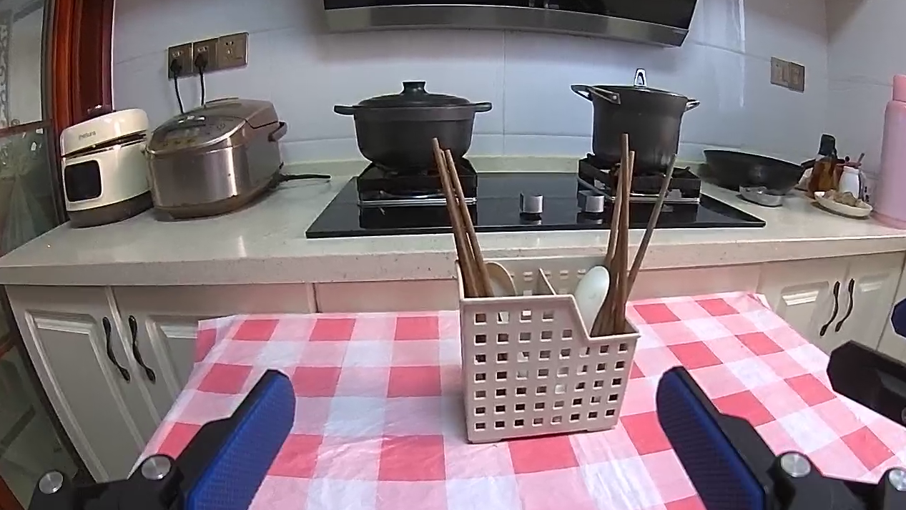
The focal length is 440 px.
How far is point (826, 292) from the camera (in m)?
0.72
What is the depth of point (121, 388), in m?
0.61
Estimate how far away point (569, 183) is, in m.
0.96
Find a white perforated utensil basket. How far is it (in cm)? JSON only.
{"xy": [535, 375], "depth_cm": 34.4}
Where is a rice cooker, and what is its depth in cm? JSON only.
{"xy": [102, 152], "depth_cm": 66.3}
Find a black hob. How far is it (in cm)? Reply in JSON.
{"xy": [495, 210], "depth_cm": 74.1}
